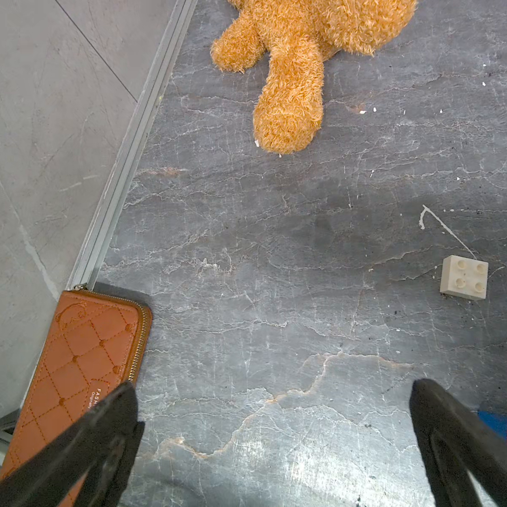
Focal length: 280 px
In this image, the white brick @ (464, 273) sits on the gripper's right.
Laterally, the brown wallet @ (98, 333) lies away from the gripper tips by 178 millimeters to the left.
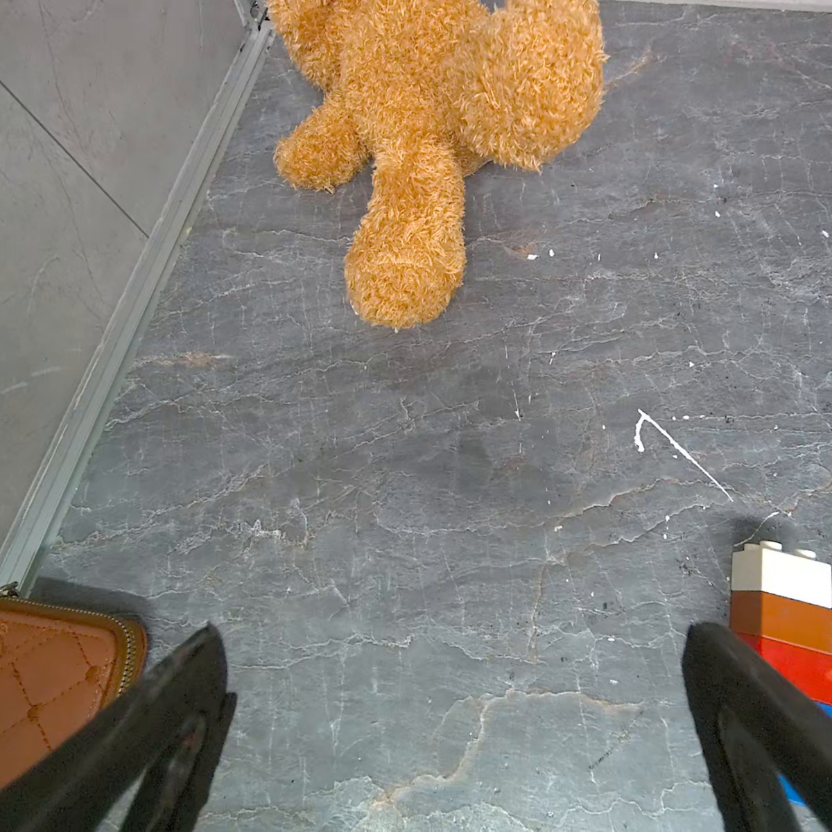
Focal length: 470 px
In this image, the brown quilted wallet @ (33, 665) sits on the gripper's left.
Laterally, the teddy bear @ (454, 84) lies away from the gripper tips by 3 millimeters to the left.
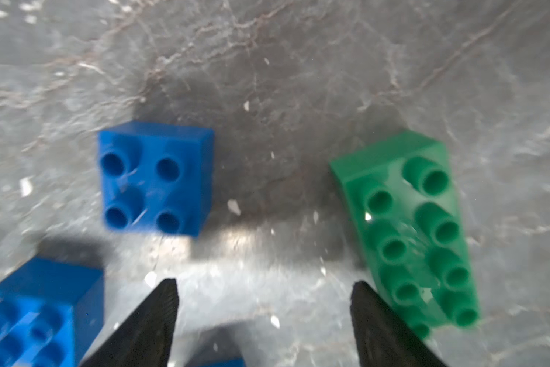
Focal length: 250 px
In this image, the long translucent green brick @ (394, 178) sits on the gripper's right.
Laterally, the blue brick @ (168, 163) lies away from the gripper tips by 31 millimeters to the left.
